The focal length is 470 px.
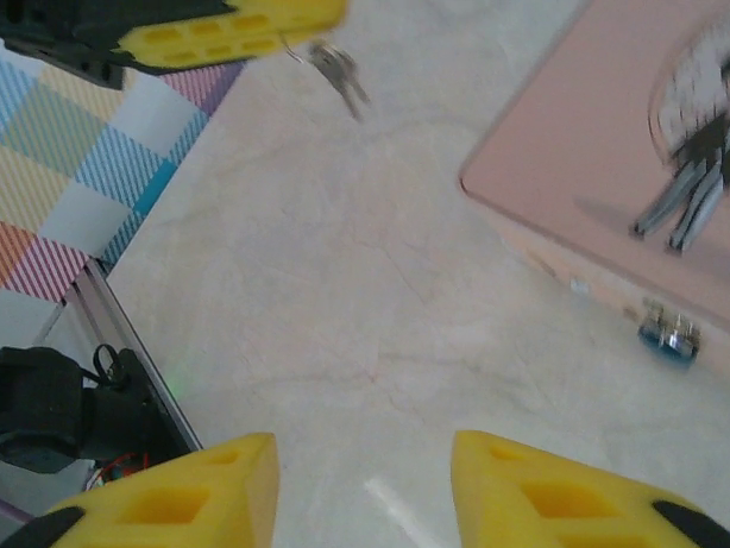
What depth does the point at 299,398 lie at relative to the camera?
0.370 meters

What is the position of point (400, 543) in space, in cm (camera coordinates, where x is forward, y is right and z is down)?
(28.8, 2.2, 16.9)

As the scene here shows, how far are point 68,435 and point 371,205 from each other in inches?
12.00

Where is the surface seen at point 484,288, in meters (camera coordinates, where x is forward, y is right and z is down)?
(0.317, 0.081, 0.010)

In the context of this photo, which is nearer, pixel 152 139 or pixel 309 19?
pixel 309 19

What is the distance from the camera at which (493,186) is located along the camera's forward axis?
0.239 meters

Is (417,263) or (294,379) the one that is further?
(294,379)

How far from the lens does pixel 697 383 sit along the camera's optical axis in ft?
0.775

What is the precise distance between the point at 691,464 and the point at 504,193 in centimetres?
16.0

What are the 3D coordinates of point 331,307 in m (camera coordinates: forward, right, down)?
(0.385, -0.028, 0.027)

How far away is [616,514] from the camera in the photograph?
0.061 m

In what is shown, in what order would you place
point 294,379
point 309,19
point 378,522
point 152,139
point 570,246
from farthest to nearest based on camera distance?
point 152,139 > point 294,379 > point 378,522 > point 570,246 > point 309,19

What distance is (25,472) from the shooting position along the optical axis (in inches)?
22.06

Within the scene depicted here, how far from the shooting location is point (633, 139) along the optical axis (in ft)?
0.688

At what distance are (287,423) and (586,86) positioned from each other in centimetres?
30.5

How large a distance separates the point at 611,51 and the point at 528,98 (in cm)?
4.2

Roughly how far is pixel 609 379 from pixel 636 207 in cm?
10.7

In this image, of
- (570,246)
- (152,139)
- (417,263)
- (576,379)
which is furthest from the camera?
(152,139)

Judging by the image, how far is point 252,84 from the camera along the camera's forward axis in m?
0.579

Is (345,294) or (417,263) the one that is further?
(345,294)

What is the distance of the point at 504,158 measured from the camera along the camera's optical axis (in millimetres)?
242

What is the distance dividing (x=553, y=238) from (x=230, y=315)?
327 mm

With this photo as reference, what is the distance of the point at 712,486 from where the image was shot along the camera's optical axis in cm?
22.0
